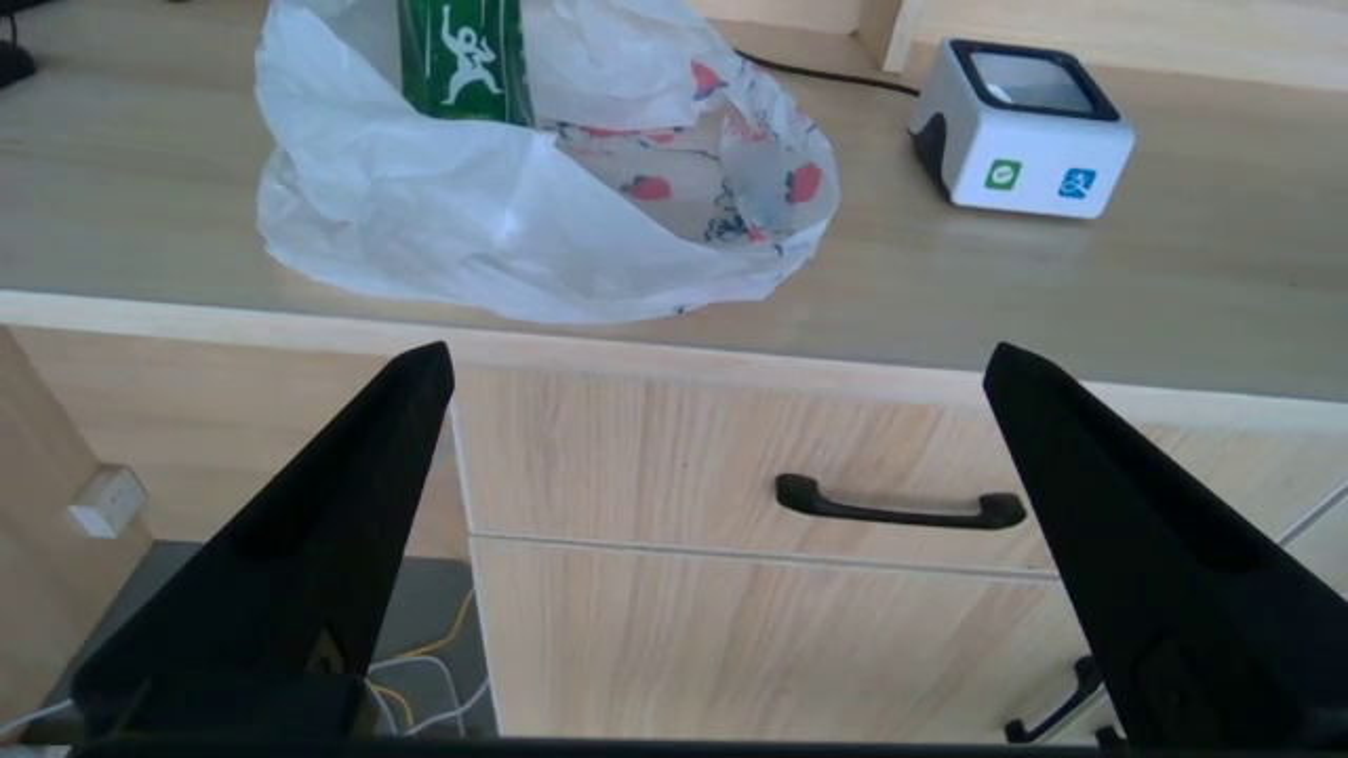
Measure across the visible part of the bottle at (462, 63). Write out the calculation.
Actual span: about 5.7 cm
Edge pixels: (403, 63), (523, 63)
Span in pixels = 523 - 403 = 120 px
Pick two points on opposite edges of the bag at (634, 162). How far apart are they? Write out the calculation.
Actual span: about 27.3 cm
Edge pixels: (270, 162), (833, 162)
Span in pixels = 833 - 270 = 563 px
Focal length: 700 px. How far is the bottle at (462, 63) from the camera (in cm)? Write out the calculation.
Depth = focal length * actual span / span in pixels = 700 * 5.7 / 120 = 33.2 cm
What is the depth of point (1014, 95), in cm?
39.6
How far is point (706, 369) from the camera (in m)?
0.291
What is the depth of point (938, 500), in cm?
35.3
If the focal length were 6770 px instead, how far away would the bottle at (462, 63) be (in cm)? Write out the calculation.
Depth = focal length * actual span / span in pixels = 6770 * 5.7 / 120 = 321.6 cm
